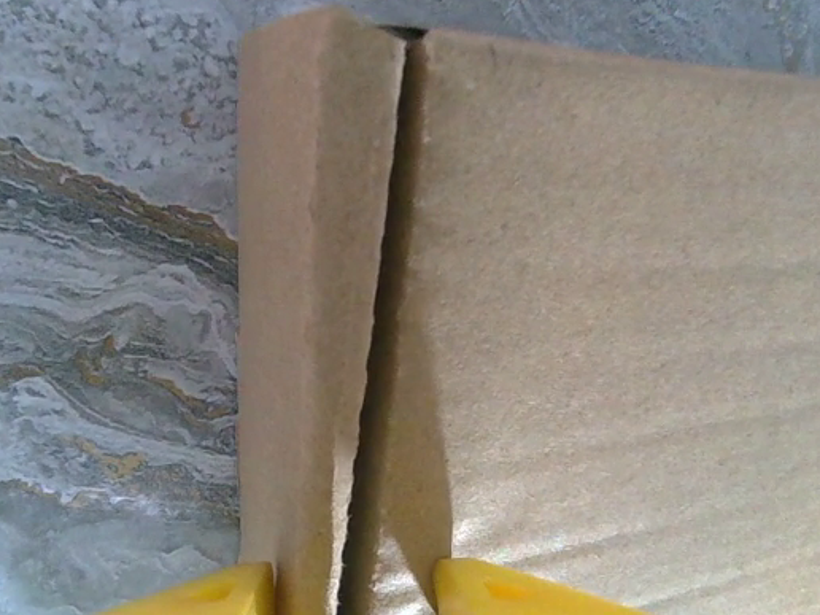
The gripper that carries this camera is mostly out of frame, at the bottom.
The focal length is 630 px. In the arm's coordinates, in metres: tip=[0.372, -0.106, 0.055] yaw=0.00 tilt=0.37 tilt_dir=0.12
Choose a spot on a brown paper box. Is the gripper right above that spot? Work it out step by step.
Brown paper box: pixel (603, 412)
Spot straight below the gripper: (353, 593)
Gap right in the picture ~ 0.045 m
Gap up in the picture ~ 0.020 m
Picture right, in the arm's axes = (cos(yaw), sin(yaw)) = (cos(0.00), sin(0.00)) = (1.000, 0.000)
Picture up, in the arm's axes = (-sin(yaw), cos(yaw)) = (0.000, 1.000)
Move = gap right * picture right + gap up * picture up = 0.045 * (1.000, 0.000) + 0.020 * (0.000, 1.000) = (0.045, 0.020) m
New position = tip + move = (0.372, -0.106) + (0.045, 0.020) = (0.417, -0.086) m
Distance to move = sqrt(0.045**2 + 0.020**2) = 0.049 m
Lined up (within 0.02 m)? 0.049 >= 0.02, so no
